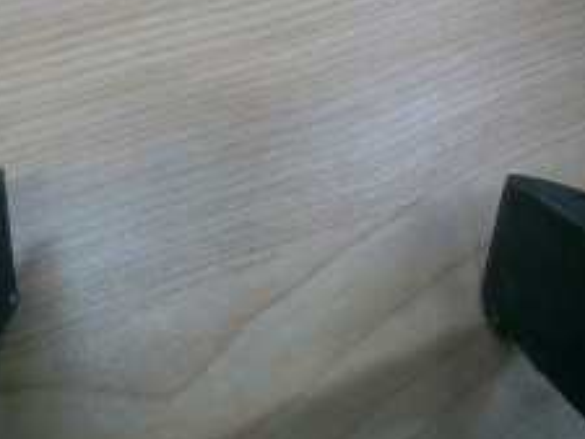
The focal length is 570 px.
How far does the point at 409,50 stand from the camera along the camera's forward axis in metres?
0.13

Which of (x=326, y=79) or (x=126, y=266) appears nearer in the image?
(x=126, y=266)

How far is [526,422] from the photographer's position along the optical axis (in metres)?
0.10

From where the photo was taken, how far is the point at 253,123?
0.377 feet

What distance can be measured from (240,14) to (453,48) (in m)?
0.05

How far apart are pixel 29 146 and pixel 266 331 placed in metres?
0.06

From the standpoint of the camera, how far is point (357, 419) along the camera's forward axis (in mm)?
96

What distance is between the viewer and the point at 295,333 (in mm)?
100

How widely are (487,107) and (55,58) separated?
0.09 m

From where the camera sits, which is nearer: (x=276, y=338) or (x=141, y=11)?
(x=276, y=338)

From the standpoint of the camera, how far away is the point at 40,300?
95 millimetres

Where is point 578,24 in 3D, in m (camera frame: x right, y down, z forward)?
(0.064, -0.045, 0.138)

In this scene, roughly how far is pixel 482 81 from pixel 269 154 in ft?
0.16

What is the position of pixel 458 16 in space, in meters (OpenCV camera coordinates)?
(0.037, -0.047, 0.134)

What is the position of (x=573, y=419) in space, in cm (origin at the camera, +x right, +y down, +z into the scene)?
(4.4, 3.2, 10.2)

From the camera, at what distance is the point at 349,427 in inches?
3.75

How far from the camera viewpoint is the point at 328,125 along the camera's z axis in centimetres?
11.7

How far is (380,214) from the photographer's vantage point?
111 millimetres

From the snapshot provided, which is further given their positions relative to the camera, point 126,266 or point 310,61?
point 310,61

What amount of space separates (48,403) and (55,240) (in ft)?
0.09

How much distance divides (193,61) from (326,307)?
0.193ft
